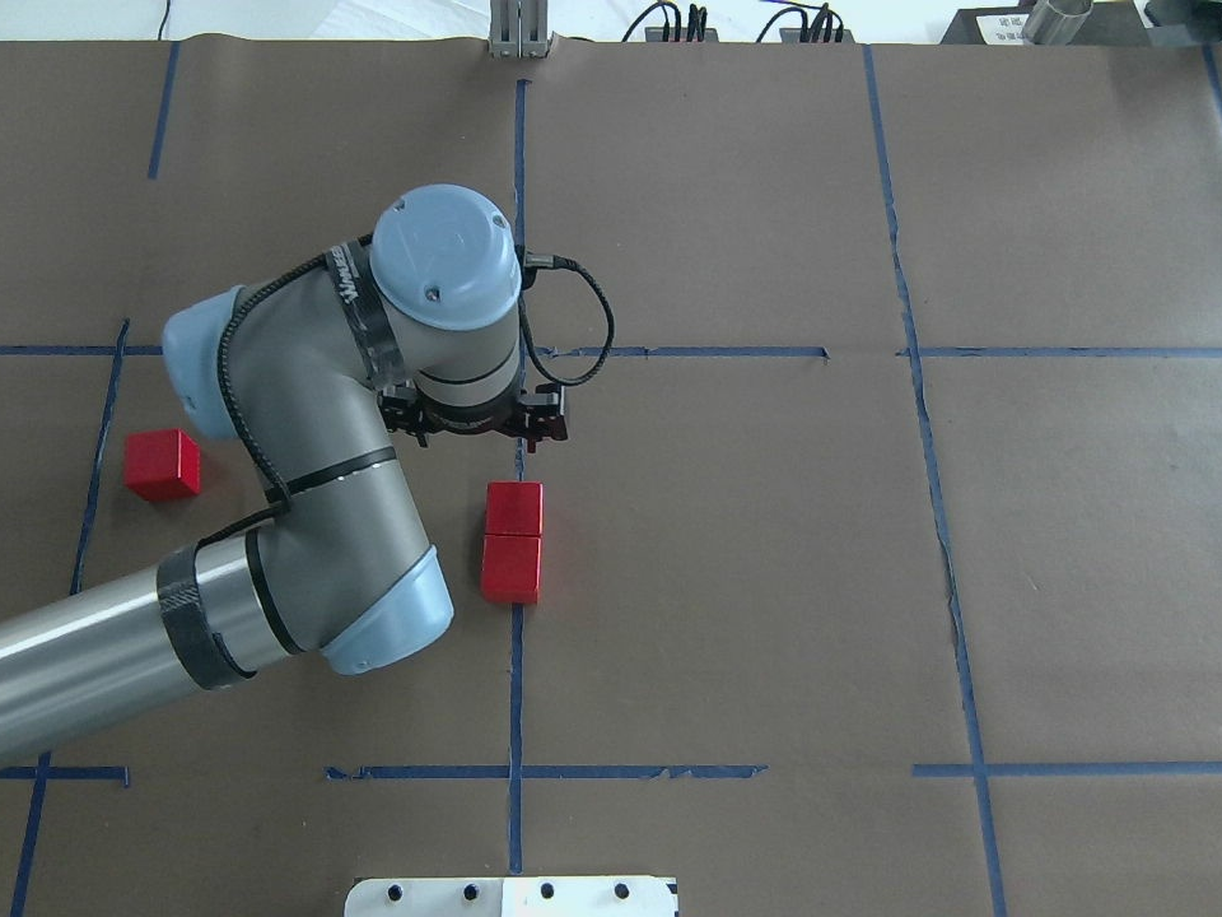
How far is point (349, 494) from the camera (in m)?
0.469
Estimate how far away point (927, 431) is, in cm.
86.8
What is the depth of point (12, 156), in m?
0.975
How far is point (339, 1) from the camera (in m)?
1.198
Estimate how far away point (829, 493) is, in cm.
85.1
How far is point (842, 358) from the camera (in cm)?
89.8
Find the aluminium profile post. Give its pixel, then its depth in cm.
(518, 28), 99.3 cm
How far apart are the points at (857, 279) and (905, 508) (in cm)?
25.2
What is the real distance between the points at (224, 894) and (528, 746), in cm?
27.0
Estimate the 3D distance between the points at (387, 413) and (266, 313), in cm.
22.5
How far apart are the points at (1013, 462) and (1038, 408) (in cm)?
6.9
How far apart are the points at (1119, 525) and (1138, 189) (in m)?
0.401
